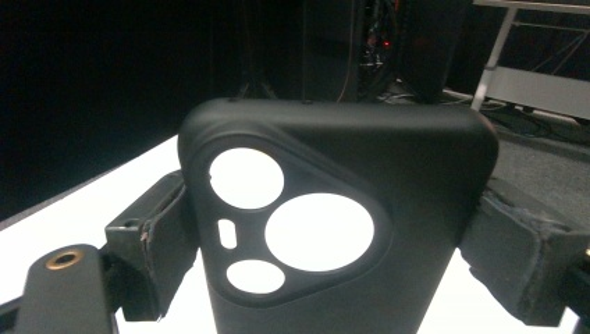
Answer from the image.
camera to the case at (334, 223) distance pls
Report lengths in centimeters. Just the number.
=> 8.0
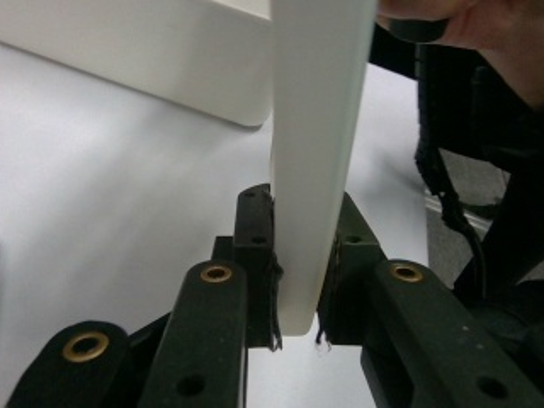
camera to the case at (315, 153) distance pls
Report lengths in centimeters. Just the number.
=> 6.4
